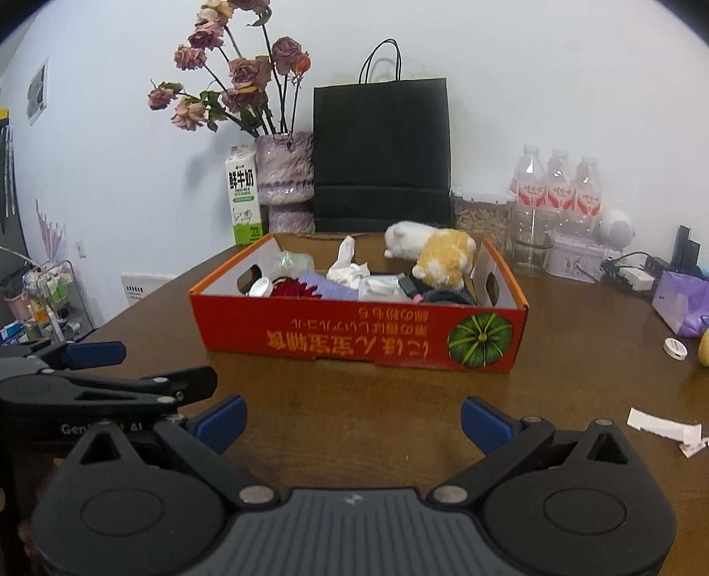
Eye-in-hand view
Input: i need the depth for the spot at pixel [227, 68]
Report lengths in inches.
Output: 24.4 inches.
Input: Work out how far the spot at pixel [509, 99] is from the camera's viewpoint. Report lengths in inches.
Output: 19.2 inches.
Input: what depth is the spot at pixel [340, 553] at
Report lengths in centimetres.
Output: 4.1 centimetres.
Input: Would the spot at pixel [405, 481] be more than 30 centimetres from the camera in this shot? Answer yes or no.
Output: No.
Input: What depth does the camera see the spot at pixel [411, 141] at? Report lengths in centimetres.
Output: 50.4 centimetres.
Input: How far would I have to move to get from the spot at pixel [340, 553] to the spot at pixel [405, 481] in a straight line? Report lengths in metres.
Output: 0.180 metres.
